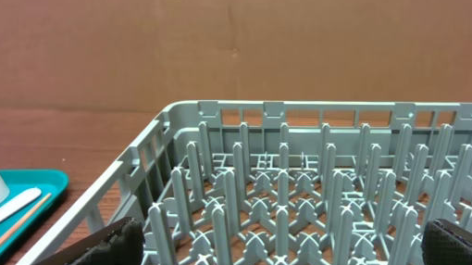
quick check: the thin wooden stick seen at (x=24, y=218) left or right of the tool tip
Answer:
left
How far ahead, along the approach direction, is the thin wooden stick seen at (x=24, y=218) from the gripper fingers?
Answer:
0.197 m
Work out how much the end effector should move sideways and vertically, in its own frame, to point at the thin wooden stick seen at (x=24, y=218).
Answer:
0.303 m to the left, 0.173 m down
